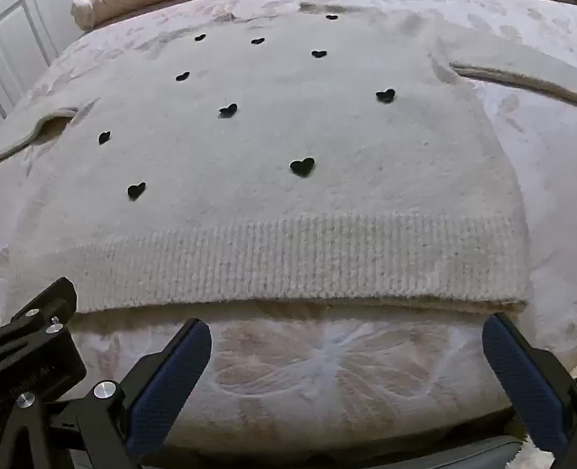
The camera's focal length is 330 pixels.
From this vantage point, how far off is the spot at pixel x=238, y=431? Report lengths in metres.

0.191 m

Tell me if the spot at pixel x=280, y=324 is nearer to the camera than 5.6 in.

nope

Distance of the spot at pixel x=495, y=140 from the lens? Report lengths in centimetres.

24.5 cm

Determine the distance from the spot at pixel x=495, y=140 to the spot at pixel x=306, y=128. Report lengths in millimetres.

174 mm

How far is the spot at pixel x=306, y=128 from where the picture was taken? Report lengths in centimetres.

29.6 cm

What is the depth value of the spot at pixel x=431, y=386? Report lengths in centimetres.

17.9 cm

